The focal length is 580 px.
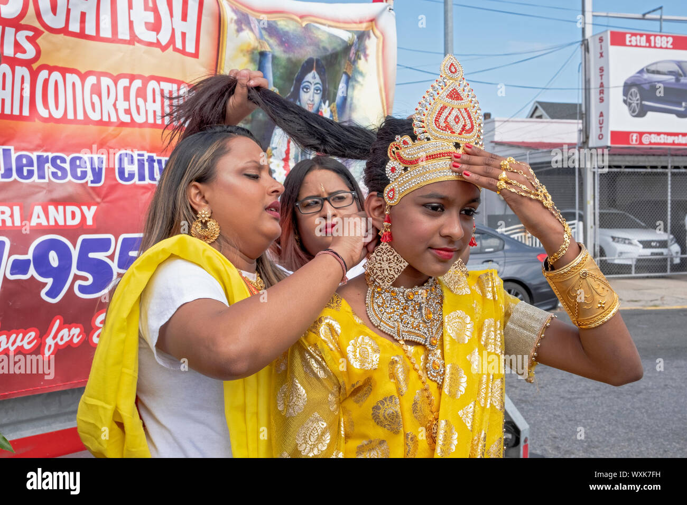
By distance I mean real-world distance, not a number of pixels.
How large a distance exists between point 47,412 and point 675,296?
34.8ft

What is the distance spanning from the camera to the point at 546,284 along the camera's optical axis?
27.4 feet

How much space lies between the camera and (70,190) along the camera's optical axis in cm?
280

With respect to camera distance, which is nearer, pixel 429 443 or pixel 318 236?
pixel 429 443

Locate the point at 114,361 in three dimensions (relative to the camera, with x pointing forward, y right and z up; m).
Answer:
(1.57, -0.62, -0.30)

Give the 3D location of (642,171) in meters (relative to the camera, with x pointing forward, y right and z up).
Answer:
(10.95, 5.68, 1.54)

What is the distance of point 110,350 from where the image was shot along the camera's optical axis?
61.7 inches

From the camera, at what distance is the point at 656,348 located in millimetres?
6852

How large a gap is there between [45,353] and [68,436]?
1.45 feet

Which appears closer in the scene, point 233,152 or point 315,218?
point 233,152

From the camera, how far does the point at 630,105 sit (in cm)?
1244

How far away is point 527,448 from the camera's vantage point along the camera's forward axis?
2414 mm

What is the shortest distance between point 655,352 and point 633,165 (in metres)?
8.77

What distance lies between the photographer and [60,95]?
2773 millimetres

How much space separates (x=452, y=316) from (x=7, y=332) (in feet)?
6.82

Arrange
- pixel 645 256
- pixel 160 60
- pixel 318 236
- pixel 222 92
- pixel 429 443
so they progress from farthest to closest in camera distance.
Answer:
pixel 645 256
pixel 160 60
pixel 318 236
pixel 222 92
pixel 429 443

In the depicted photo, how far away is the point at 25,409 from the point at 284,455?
1804 millimetres

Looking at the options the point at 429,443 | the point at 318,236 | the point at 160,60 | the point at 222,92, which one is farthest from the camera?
the point at 160,60

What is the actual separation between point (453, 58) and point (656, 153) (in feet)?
46.1

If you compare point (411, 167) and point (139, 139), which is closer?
point (411, 167)

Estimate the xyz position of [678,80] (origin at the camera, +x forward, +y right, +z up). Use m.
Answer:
(13.26, 7.70, 3.97)

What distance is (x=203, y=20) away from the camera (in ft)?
11.1
